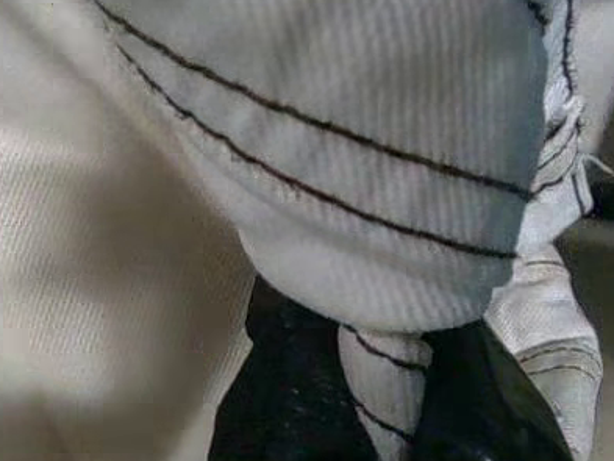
1. At what distance from the camera does the spot at pixel 389,460 appear? Reply in plain English.
Around 6.1 centimetres.
2. Work out how far the spot at pixel 299,372 is from the camera's viewpoint. Reply in plain English.
Roughly 6.4 centimetres from the viewpoint.
3. what's the real distance the spot at pixel 263,210 to the spot at pixel 466,286
Reply in plain English.
Just about 2.1 centimetres.
4. Distance of the spot at pixel 313,130 from the lens? Reply in plain English.
Looks like 5.7 centimetres.
